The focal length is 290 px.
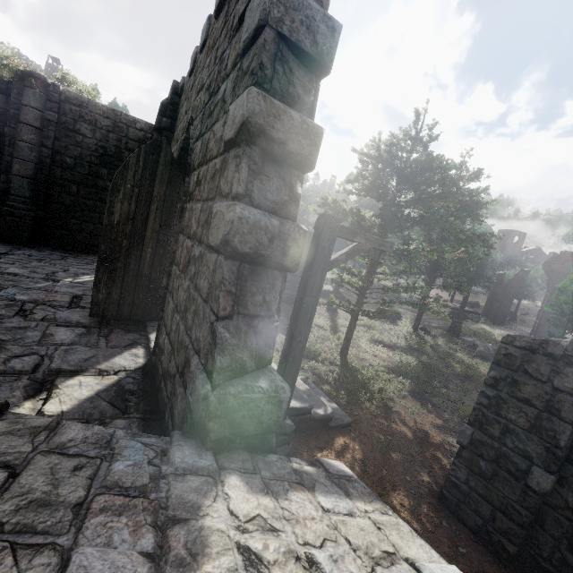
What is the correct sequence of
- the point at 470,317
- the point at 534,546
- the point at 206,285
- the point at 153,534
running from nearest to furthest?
the point at 153,534, the point at 206,285, the point at 534,546, the point at 470,317

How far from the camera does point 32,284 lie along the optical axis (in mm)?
6801

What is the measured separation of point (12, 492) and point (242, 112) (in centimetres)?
270

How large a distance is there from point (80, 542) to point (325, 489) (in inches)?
62.5

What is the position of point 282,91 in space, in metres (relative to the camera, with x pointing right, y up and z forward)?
(-0.04, 1.72, 2.54)

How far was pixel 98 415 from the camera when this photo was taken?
3.32 metres

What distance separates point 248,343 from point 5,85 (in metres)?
14.3

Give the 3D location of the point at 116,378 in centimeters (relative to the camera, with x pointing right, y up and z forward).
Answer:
(-245, -132, 413)

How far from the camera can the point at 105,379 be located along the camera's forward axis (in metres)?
4.04

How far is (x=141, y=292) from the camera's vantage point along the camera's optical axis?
236 inches

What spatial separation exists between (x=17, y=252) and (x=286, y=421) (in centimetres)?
1030

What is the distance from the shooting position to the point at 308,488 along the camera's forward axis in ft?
6.75

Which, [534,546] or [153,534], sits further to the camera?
[534,546]

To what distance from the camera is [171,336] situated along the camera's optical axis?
3.81 m

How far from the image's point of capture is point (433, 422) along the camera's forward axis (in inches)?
352

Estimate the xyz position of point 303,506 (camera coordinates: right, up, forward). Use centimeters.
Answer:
(11, -139, 181)

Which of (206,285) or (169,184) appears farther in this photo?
(169,184)

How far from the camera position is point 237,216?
230 cm

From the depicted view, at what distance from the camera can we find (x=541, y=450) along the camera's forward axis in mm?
4742

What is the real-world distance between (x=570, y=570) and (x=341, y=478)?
17.7 feet

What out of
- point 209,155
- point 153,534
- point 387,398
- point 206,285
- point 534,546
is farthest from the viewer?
point 387,398

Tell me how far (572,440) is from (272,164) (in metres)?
6.32

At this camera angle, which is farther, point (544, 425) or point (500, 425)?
point (500, 425)
